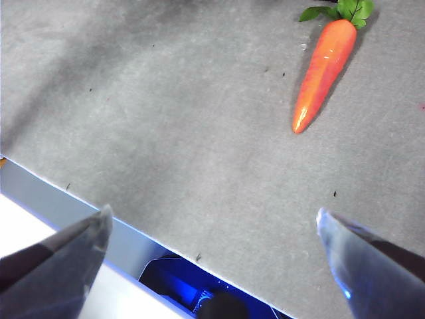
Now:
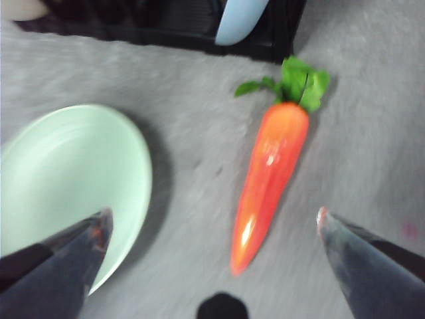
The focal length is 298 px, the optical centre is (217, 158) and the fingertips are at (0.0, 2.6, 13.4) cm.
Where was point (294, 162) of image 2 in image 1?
[343, 62]
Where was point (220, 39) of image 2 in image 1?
out of view
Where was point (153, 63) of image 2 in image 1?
[232, 2]
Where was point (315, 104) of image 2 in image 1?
[361, 23]
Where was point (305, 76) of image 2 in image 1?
[356, 3]
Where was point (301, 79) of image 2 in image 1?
[352, 5]
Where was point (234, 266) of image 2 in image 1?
[295, 127]
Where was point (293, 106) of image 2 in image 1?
[346, 21]
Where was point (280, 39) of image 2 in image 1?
out of view
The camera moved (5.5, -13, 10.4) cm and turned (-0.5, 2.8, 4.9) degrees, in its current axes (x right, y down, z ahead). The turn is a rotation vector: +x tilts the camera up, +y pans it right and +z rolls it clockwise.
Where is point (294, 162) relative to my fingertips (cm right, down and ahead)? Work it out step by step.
Same point in image 1: (343, 62)
Lens distortion: small
Without the rotation = (343, 62) rotated by (0.5, -2.8, -4.9) degrees = (318, 51)
Disparity in y = 51 − 162 = -111 px
Pixels from centre = 51 − 158 = -107 px
Depth = (focal length × move down − pixels from centre × move ahead) / disparity = (298 × (-13) − (-107) × 10.4) / (-111) = (-3874 − (-1112.8)) / (-111) = -2761.2 / (-111) = 24.9 cm
Right of the camera = (x − centre x) × depth / focal length = (294 − 217) × 24.9 / 298 = 6.4 cm
Down from the camera = (y − centre y) × depth / focal length = (162 − 158) × 24.9 / 298 = 0.3 cm
From the fingertips = (right, down, depth) − fingertips = (6.4, 0.3, 24.9) − (0.0, 2.6, 13.4) = (6.4, -2.3, 11.5) cm
Between the fingers? no
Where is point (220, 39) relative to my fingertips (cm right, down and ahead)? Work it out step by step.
Same point in image 1: out of view, so can't triangulate
Depth by eye ≈ 26.6 cm
Right of the camera = (x − centre x) × depth / focal length = (220 − 217) × 26.6 / 298 = 0.3 cm
Down from the camera = (y − centre y) × depth / focal length = (39 − 158) × 26.6 / 298 = -10.6 cm
From the fingertips = (right, down, depth) − fingertips = (0.3, -10.6, 26.6) − (0.0, 2.6, 13.4) = (0.3, -13.2, 13.2) cm
Between the fingers? no
